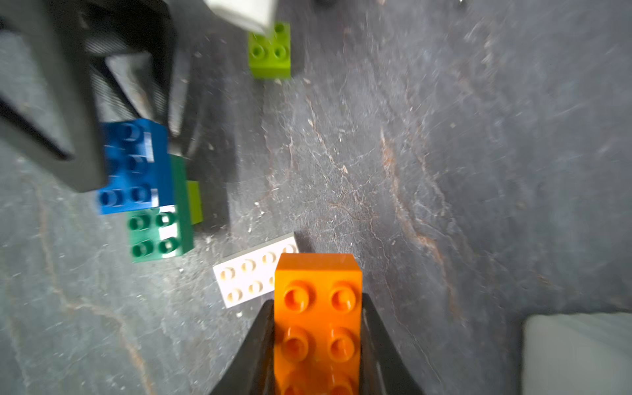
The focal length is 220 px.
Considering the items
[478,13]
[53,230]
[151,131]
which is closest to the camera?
[151,131]

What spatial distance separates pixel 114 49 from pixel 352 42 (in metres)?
0.175

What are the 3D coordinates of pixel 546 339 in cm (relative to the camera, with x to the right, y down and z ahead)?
(19.4, 11.4, 18.2)

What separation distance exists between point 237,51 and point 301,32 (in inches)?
2.20

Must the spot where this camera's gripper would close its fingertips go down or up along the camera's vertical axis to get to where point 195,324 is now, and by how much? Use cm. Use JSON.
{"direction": "down", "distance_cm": 5.2}

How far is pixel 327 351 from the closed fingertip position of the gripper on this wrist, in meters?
0.020

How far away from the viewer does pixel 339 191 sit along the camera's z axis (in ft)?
0.629

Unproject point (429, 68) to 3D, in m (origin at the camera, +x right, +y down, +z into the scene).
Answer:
(0.106, -0.102, 0.198)

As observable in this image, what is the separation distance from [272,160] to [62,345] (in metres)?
0.215

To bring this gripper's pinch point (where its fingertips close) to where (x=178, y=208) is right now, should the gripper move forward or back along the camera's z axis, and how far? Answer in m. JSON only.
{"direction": "forward", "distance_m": 0.054}

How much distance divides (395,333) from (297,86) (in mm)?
219

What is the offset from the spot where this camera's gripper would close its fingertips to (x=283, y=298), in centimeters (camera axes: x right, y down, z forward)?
(-1.0, -1.7, -2.0)

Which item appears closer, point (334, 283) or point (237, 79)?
point (334, 283)

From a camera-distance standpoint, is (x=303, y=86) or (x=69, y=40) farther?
(x=303, y=86)

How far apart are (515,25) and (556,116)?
8.8 centimetres

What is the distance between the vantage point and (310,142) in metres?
0.190

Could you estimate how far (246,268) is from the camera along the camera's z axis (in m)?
0.166

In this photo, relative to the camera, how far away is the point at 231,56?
0.606ft

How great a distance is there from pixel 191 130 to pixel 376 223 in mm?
172

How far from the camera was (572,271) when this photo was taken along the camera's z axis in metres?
0.208

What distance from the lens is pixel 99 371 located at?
0.581 ft

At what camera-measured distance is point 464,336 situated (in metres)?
0.201

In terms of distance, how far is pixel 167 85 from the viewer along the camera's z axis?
0.159 metres

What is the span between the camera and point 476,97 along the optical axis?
0.201m

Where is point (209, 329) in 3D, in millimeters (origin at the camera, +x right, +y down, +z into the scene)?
(-85, 107, 184)

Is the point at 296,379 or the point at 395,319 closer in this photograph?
the point at 296,379

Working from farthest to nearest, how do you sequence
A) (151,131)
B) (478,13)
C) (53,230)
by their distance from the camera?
1. (478,13)
2. (53,230)
3. (151,131)
